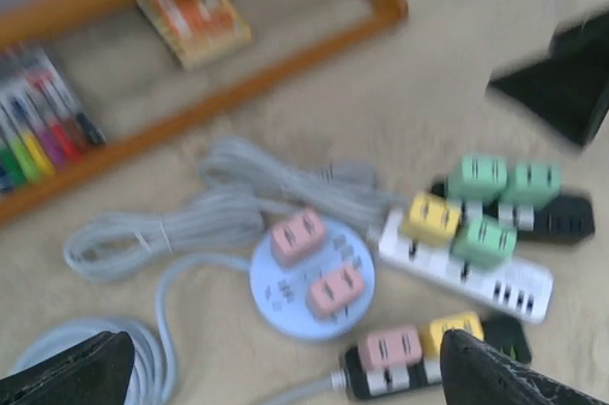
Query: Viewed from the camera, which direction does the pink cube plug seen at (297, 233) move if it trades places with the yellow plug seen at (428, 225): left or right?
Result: right
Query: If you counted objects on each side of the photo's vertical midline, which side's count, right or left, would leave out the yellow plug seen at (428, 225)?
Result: left
